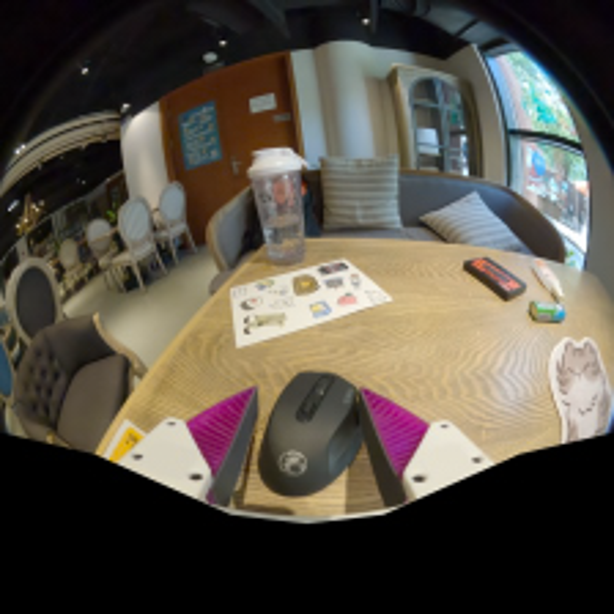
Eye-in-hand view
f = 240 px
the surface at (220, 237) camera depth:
1053 mm
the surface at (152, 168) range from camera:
2485 mm
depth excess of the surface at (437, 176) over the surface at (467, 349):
856 mm
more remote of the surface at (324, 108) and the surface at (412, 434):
the surface at (324, 108)
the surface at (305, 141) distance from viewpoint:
2210 mm
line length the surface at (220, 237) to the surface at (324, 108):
2106 mm
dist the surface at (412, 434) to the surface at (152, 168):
3923 mm
